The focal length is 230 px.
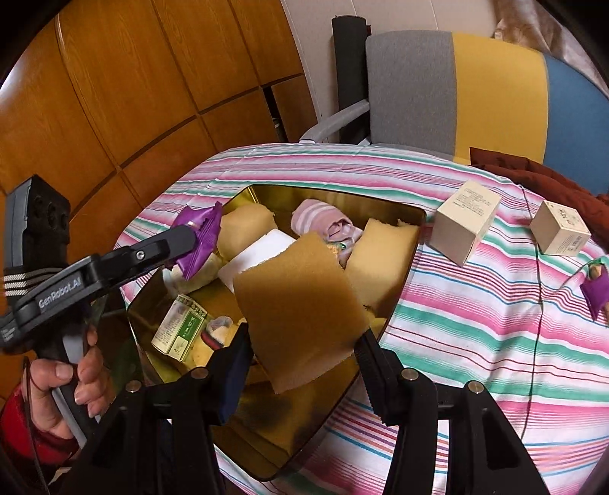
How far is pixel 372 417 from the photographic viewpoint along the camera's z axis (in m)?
0.151

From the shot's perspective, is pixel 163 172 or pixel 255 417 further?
pixel 163 172

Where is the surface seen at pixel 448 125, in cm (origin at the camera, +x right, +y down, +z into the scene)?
(54.1, -52.7, 62.9)

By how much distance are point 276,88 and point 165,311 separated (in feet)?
3.862

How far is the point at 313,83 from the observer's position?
1.097 meters

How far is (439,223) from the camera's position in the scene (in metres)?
0.209

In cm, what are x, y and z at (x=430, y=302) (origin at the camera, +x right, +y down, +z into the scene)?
(12.3, 3.4, 20.1)

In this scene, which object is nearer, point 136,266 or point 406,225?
point 136,266

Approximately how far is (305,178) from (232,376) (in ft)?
1.296

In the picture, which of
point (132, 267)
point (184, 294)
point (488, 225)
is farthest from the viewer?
point (184, 294)

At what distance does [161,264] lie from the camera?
5.13 inches

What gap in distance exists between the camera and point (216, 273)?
276mm

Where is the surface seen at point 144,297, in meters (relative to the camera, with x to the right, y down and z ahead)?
(-0.214, 0.041, 0.262)

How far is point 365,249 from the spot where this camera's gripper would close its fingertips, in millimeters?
105

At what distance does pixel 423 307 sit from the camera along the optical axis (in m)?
0.200

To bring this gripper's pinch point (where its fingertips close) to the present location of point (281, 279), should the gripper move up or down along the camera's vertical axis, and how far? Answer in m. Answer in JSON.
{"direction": "up", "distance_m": 0.031}

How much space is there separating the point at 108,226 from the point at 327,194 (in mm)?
764

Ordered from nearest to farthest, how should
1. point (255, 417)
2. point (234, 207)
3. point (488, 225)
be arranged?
1. point (255, 417)
2. point (488, 225)
3. point (234, 207)

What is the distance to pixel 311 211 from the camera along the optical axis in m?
0.274

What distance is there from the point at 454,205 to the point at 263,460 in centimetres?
29.9

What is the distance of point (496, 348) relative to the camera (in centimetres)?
15.3

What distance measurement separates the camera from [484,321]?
0.171m

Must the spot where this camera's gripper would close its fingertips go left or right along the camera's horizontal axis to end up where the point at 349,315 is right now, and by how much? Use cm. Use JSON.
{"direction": "right", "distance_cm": 2.0}

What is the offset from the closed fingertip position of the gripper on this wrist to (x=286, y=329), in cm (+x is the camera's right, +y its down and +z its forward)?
(-0.9, -0.8, -2.3)

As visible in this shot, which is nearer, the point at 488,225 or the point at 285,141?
the point at 488,225

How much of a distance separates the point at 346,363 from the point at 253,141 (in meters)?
1.091

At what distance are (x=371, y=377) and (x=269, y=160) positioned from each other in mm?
546
